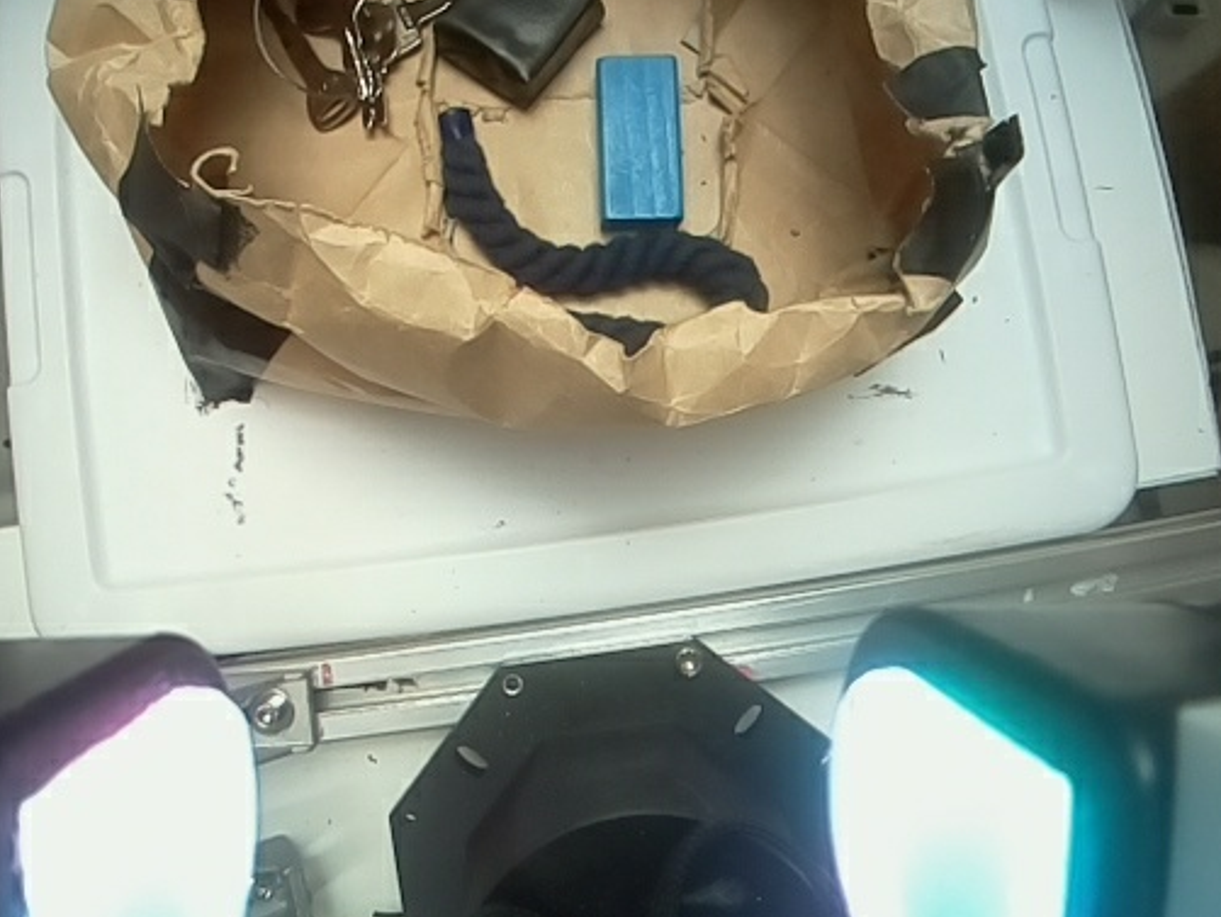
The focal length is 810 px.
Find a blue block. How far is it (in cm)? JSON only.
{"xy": [636, 86], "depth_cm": 29.1}
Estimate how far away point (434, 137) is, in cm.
30.0
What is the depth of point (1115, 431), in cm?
28.7
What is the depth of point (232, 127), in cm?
30.4
